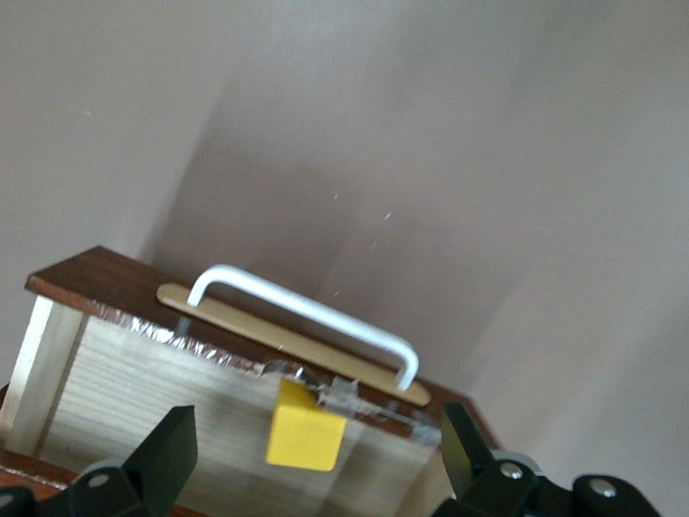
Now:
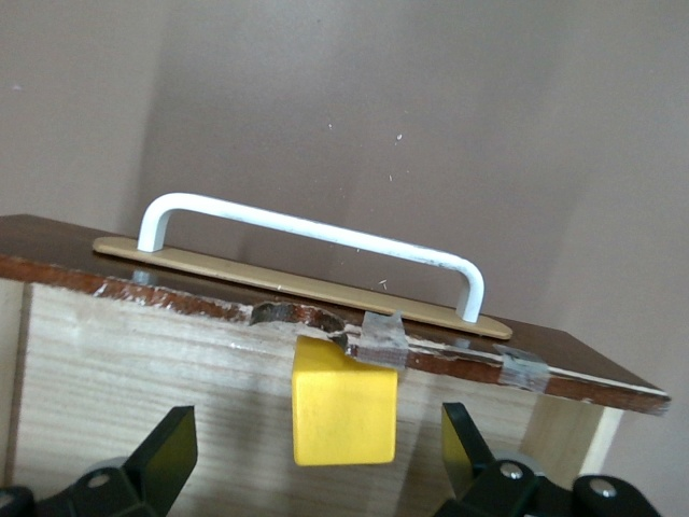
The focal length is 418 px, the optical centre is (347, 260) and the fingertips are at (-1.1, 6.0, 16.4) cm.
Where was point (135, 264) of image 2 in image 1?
[184, 315]
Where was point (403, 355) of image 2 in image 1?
[352, 412]
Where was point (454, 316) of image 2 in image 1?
[393, 382]
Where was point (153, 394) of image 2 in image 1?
[167, 390]
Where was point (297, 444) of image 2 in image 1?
[270, 449]
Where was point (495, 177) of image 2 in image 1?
[453, 260]
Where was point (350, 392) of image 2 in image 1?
[313, 423]
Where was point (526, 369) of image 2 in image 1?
[428, 434]
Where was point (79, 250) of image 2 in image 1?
[143, 295]
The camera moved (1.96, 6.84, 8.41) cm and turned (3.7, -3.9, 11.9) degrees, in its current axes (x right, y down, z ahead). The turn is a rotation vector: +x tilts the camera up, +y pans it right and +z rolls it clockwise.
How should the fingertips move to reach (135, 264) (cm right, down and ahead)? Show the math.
Match in image 1: (184, 315)
Lens distortion: small
With the camera's turn undone = (184, 315) rotated by (-3.7, 3.9, -11.9) degrees = (231, 370)
Shift in y = 370 - 264 = 106 px
Pixels from centre = 370 - 260 = 110 px
Depth = (focal length × move down - pixels from centre × move ahead) / shift = (418 × 6.84 - 110 × 8.41) / 106 = (2859.12 - 925.1) / 106 = 1934.02 / 106 = 18.2 cm
Right of the camera = (x - centre x) × depth / focal length = (135 - 347) × 18.2 / 418 = -9.2 cm
Down from the camera = (y - centre y) × depth / focal length = (264 - 260) × 18.2 / 418 = 0.2 cm
From the fingertips = (right, down, depth) - fingertips = (-9.2, 0.2, 18.2) - (-1.1, 6.0, 16.4) = (-8.1, -5.8, 1.8) cm
Is that point where the fingertips would close? no
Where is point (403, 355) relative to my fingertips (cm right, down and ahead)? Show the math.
Match in image 1: (352, 412)
Lens distortion: small
With the camera's turn undone = (352, 412) rotated by (-3.7, 3.9, -11.9) degrees = (416, 437)
Shift in y = 437 - 355 = 82 px
Pixels from centre = 437 - 260 = 177 px
Depth = (focal length × move down - pixels from centre × move ahead) / shift = (418 × 6.84 - 177 × 8.41) / 82 = (2859.12 - 1488.57) / 82 = 1370.55 / 82 = 16.7 cm
Right of the camera = (x - centre x) × depth / focal length = (403 - 347) × 16.7 / 418 = 2.2 cm
Down from the camera = (y - centre y) × depth / focal length = (355 - 260) × 16.7 / 418 = 3.8 cm
From the fingertips = (right, down, depth) - fingertips = (2.2, 3.8, 16.7) - (-1.1, 6.0, 16.4) = (3.3, -2.2, 0.3) cm
Is that point where the fingertips would close? no
